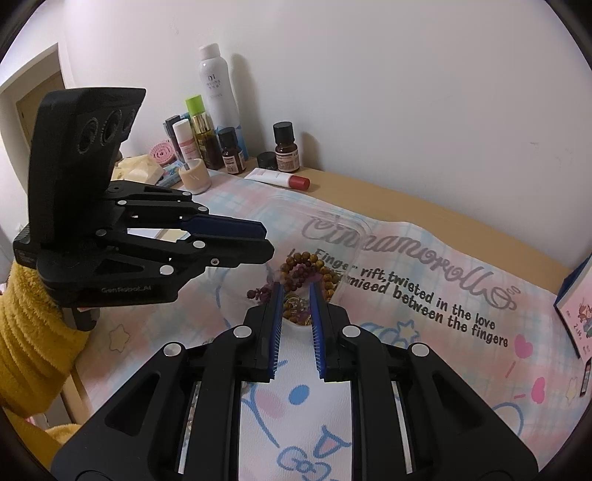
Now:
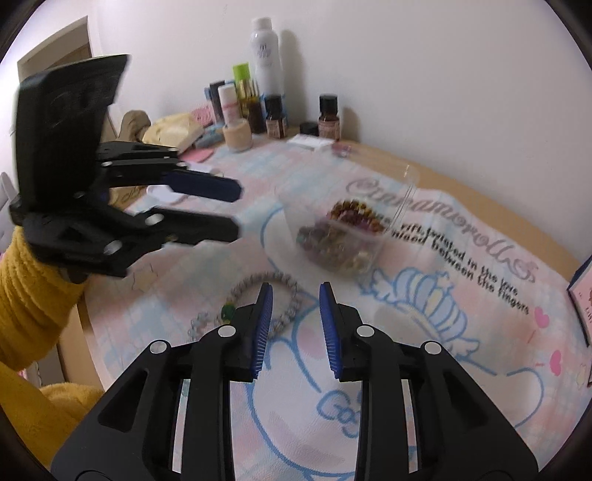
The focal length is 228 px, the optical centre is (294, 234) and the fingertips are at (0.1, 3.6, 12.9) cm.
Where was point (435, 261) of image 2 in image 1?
[397, 310]
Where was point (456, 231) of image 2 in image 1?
[424, 268]
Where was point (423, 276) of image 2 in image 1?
[382, 330]
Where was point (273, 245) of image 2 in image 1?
[229, 305]
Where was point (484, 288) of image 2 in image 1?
[455, 329]
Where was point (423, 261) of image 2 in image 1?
[384, 313]
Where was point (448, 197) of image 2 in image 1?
[417, 229]
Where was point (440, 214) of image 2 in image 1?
[405, 252]
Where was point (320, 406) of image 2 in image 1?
[280, 460]
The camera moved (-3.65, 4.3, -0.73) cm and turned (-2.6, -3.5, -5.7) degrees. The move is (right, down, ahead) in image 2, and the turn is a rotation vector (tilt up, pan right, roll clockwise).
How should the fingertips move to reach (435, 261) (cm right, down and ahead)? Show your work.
Same point in image 1: (397, 310)
Lens distortion: too large to triangulate
Depth by eye: about 18.1 cm
Right of the camera: about 13.0 cm
Down from the camera: about 2.5 cm
Offset = (right, down, depth) - fingertips = (13.0, 2.5, 18.1) - (0.1, 3.6, 12.9) = (12.9, -1.1, 5.2) cm
Between the fingers? no
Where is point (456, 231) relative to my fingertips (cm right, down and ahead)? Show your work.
Same point in image 1: (424, 268)
Lens distortion: too large to triangulate
Depth by eye: about 20.0 cm
Right of the camera: about 17.4 cm
Down from the camera: about -0.4 cm
Offset = (right, down, depth) - fingertips = (17.4, -0.4, 20.0) - (0.1, 3.6, 12.9) = (17.3, -4.0, 7.1) cm
Between the fingers? no
